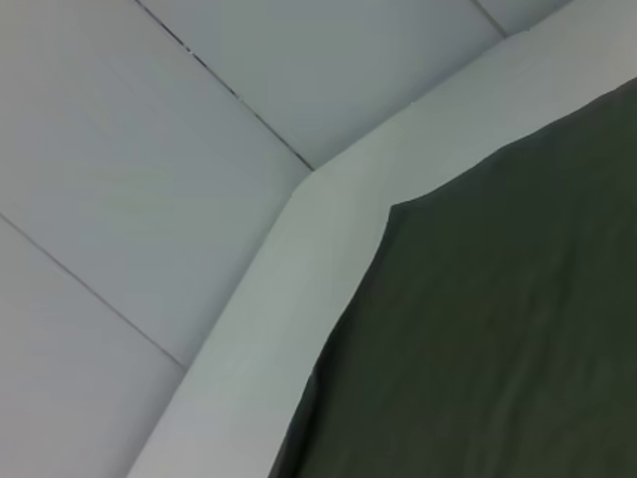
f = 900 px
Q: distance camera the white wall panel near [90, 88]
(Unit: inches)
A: It's 45.4 in away.
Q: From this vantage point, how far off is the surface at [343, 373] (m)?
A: Looks like 0.742 m.
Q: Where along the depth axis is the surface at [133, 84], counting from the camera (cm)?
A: It's roughly 119.7 cm from the lens.
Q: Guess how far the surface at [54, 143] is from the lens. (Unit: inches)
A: Depth: 43.2 in.
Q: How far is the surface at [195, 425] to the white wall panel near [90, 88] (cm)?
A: Best guess: 47.4 cm.
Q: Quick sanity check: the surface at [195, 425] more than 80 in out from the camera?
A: Nope.
